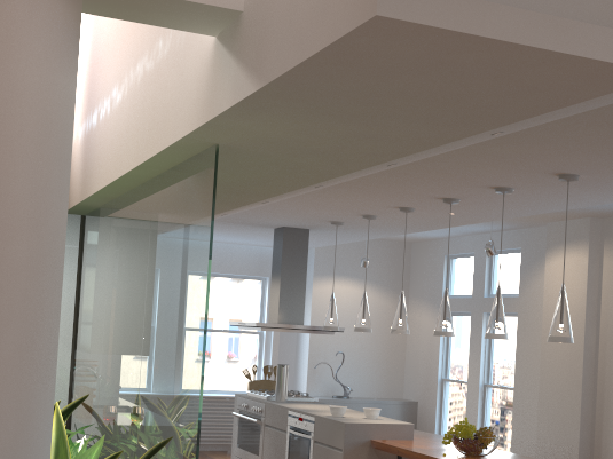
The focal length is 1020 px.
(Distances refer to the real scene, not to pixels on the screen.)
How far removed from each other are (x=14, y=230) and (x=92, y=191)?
3135 millimetres

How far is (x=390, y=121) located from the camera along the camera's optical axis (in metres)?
3.58

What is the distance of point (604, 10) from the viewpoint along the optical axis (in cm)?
280

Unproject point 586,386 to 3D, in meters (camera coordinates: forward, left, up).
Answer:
(9.01, -2.54, -1.42)

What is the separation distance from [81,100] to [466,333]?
19.6ft

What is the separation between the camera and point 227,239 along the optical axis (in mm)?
11972

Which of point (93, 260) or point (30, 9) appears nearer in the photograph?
point (30, 9)

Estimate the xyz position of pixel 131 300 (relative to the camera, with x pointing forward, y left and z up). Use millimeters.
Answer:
(5648, 957, -393)

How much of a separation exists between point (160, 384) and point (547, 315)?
224 inches

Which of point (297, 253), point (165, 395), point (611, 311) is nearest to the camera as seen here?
point (165, 395)

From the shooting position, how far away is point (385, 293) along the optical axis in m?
12.7

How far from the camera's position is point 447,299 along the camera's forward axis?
720 cm

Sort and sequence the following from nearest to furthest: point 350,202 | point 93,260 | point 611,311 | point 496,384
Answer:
point 93,260, point 350,202, point 611,311, point 496,384

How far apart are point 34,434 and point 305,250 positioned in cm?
694

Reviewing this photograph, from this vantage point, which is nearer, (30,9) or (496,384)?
(30,9)

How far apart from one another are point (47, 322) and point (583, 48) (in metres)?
1.82

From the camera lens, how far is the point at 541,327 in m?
9.92

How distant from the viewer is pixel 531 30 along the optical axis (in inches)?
101

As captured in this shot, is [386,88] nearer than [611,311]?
Yes

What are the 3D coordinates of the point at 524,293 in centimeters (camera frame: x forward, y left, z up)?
(1029, -223, -66)

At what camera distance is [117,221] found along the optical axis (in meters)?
6.25

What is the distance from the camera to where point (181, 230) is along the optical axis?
15.4ft

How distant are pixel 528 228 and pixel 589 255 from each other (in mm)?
1268
